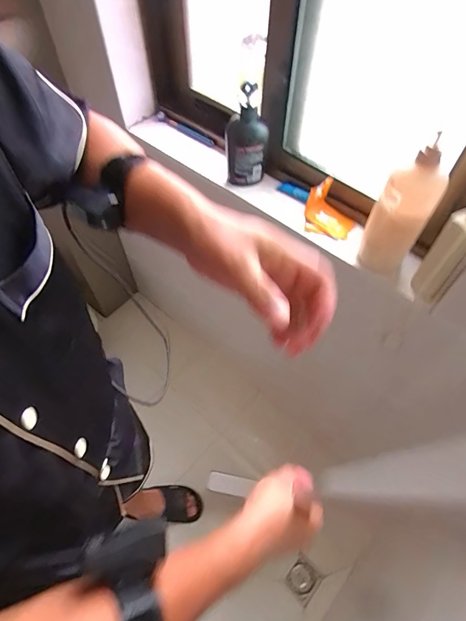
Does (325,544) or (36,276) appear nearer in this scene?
(36,276)

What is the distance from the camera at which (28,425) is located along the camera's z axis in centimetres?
30.1

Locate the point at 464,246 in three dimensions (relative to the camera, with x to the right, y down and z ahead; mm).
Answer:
(344, -96, 550)

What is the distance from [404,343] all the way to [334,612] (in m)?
0.894

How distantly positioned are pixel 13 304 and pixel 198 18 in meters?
0.817

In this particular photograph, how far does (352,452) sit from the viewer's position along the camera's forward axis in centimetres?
118.6

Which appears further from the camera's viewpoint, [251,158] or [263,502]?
[251,158]

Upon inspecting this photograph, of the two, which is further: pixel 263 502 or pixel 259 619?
pixel 259 619

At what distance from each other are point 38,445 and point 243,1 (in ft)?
2.634

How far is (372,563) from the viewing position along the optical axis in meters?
1.146

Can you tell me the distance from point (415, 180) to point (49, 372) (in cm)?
52.8

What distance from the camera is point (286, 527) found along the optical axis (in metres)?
0.392

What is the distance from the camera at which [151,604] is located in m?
0.297

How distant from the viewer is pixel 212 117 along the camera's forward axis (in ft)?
3.051

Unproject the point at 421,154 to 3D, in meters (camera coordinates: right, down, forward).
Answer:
(0.264, -0.219, 0.520)

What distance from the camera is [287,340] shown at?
0.357 m

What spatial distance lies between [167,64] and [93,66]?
0.614ft

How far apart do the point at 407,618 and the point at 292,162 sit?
1259mm

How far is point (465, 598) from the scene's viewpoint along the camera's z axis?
1.011 m

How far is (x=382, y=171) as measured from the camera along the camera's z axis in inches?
24.79

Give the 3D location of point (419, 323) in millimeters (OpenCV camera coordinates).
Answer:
(367, 26, 729)

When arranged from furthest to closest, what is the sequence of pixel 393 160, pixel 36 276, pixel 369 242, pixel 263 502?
pixel 369 242 → pixel 393 160 → pixel 263 502 → pixel 36 276

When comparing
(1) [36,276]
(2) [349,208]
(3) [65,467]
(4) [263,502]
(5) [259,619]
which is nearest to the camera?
(1) [36,276]
